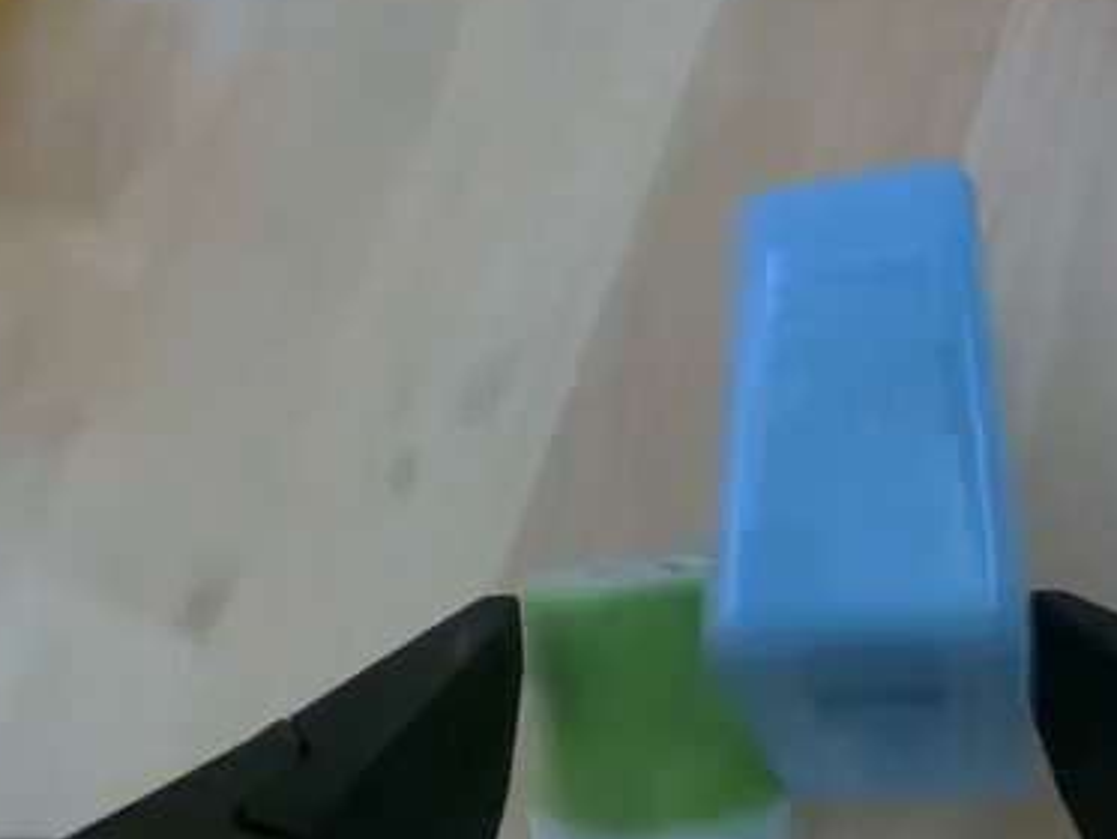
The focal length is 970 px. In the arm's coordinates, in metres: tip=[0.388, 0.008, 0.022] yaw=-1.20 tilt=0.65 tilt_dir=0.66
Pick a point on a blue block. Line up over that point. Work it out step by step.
Blue block: pixel (866, 447)
Where the gripper would land: (768, 626)
Error right in the image ≈ 0.013 m
Error up in the image ≈ 0.012 m
Image right, in the arm's axes = (cos(yaw), sin(yaw)) = (cos(-1.20), sin(-1.20)) = (0.362, -0.932)
Image up, in the arm's axes = (-sin(yaw), cos(yaw)) = (0.932, 0.362)
Move = error right × image right + error up × image up = 0.013 × (0.362, -0.932) + 0.012 × (0.932, 0.362) = (0.016, -0.008) m
New position = tip + move = (0.388, 0.008) + (0.016, -0.008) = (0.404, 0.000) m
Distance to move = √(0.016² + (-0.008)²) = 0.018 m
Already lined up (within 0.02 m)? 0.018 < 0.02, so yes
